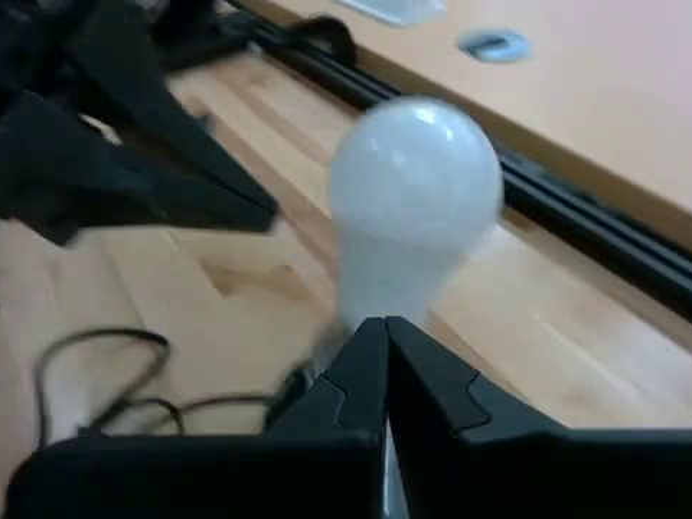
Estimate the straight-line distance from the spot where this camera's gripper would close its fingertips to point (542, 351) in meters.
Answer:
0.169

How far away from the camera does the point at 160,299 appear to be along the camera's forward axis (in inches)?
11.51

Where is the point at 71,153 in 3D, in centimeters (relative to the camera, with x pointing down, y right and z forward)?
(-3.0, -7.7, 13.2)

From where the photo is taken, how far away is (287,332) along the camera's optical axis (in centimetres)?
26.9

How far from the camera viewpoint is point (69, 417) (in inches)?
9.54

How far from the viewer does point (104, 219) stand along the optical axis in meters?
0.158

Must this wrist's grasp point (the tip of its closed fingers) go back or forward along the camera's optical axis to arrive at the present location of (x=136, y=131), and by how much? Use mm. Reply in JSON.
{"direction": "forward", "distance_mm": 37}

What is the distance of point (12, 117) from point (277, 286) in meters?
0.183

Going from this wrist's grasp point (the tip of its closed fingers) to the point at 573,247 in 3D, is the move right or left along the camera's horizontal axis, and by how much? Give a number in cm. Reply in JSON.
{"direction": "right", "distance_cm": 13.2}

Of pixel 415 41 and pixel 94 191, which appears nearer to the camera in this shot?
pixel 94 191

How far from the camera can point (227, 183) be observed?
0.480 feet

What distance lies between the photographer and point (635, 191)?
1.061 ft

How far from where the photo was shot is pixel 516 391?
9.17 inches

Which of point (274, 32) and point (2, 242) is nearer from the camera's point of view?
point (2, 242)

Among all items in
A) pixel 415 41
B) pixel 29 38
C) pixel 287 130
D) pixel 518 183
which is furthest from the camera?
pixel 415 41

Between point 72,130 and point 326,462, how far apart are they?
0.439 feet

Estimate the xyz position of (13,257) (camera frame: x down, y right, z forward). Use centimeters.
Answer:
(-0.2, -23.3, 32.9)

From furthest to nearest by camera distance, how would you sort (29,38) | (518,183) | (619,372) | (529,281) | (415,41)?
(415,41) > (518,183) > (529,281) > (619,372) > (29,38)

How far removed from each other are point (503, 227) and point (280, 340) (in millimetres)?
165

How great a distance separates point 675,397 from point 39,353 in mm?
340

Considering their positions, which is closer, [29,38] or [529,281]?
[29,38]

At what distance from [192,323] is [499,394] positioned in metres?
0.238

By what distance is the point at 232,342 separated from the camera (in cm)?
26.7

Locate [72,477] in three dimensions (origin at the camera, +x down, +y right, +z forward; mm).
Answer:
(16, -20, 34)

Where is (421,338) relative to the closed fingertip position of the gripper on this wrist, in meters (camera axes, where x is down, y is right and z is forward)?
(-0.003, 0.003, -0.017)

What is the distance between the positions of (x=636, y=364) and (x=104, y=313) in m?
0.302

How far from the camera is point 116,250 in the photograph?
0.327 meters
